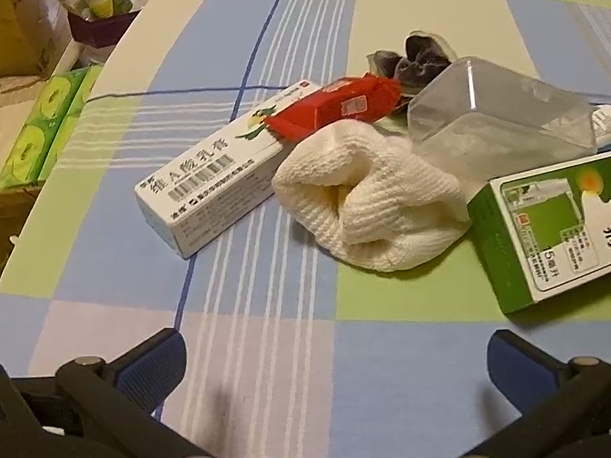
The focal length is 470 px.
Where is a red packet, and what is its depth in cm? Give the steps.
Position in the image: (332, 108)
Edge pixels: (266, 125), (399, 88)
Apparent size = √((399 - 266)² + (125 - 88)²) = 138 px
Physical size ≈ 7.1 cm
Depth = focal length · physical size / apparent size = 470 · 7.1 / 138 = 24.2 cm
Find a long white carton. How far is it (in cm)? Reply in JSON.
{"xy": [218, 190], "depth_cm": 22.0}
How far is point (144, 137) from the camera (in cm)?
28.6
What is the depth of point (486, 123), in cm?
18.8
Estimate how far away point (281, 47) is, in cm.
34.6
